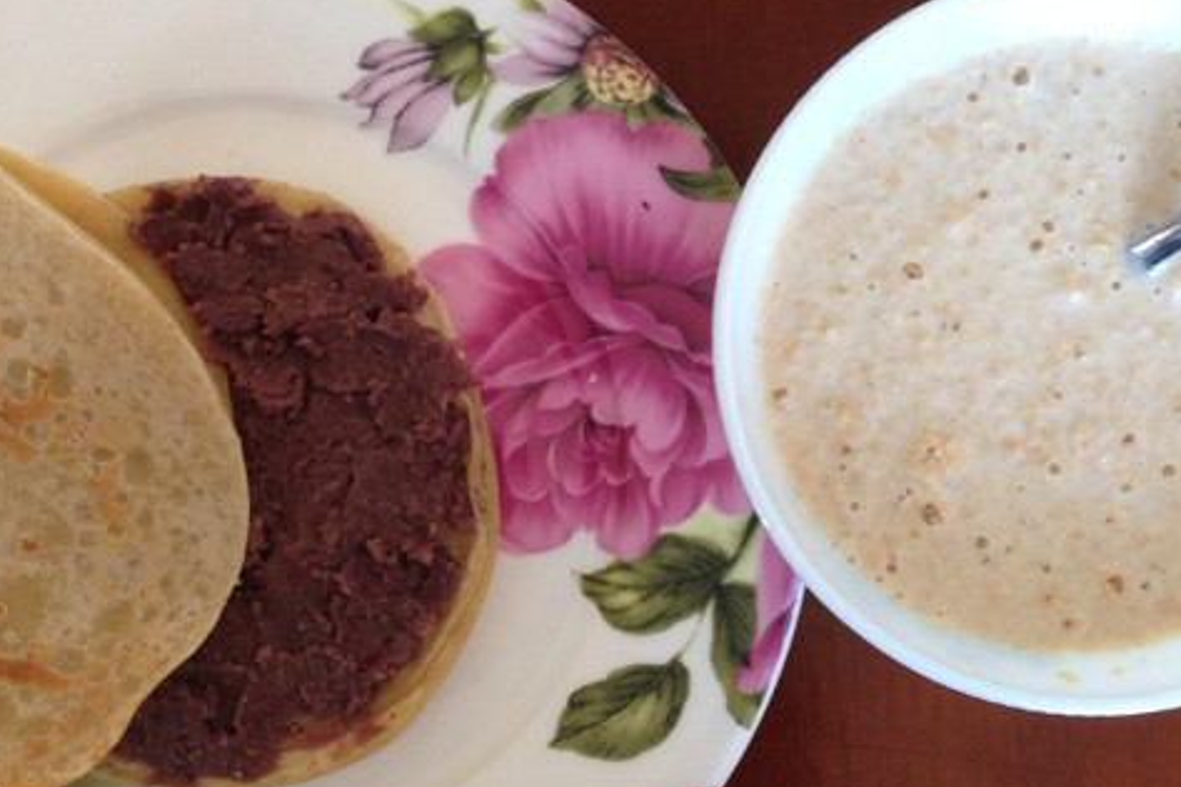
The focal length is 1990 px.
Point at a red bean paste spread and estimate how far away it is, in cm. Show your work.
Location: (308, 478)
Opposite edges: (303, 743), (318, 213)
Size in the image = √((318 − 303)² + (743 − 213)²) = 530 px
Real size ≈ 11.0 cm
Depth = focal length × real size ÷ size in the image = 1990 × 11.0 ÷ 530 = 41.3 cm
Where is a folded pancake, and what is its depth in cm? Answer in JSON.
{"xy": [48, 503], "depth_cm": 40.0}
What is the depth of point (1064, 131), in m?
0.371
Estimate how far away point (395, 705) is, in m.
0.417
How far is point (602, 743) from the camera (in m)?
0.413
